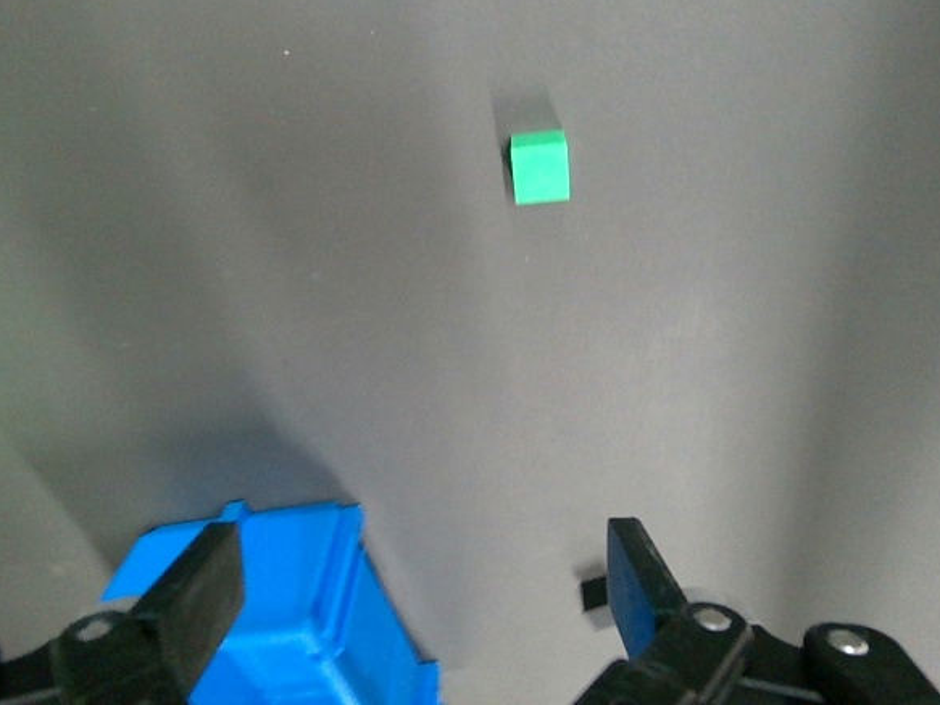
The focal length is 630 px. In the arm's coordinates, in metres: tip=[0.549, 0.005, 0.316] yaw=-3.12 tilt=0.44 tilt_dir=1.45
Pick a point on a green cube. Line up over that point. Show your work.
Green cube: at (537, 155)
Where the gripper would land: (477, 190)
Offset right in the picture ≈ 0.039 m
Offset up in the picture ≈ 0.032 m
Picture right, in the arm's axes = (cos(yaw), sin(yaw)) = (cos(-3.12), sin(-3.12)) = (-1.000, -0.022)
Picture up, in the arm's axes = (-sin(yaw), cos(yaw)) = (0.022, -1.000)
Move = offset right × picture right + offset up × picture up = 0.039 × (-1.000, -0.022) + 0.032 × (0.022, -1.000) = (-0.038, -0.033) m
Goal = tip + move = (0.549, 0.005) + (-0.038, -0.033) = (0.511, -0.028) m
Length of the move = √((-0.038)² + (-0.033)²) = 0.050 m
Lined up before moving (within 0.02 m)? 0.050 ≥ 0.02, so no
